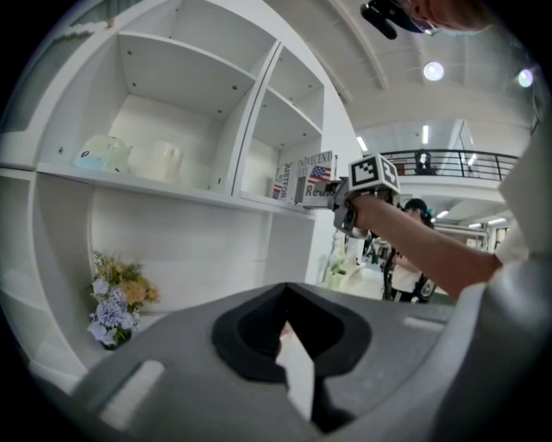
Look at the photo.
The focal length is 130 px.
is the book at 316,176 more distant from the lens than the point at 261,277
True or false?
false
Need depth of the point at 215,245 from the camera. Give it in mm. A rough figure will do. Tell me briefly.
About 453mm from the camera.
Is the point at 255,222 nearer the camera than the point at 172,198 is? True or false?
false
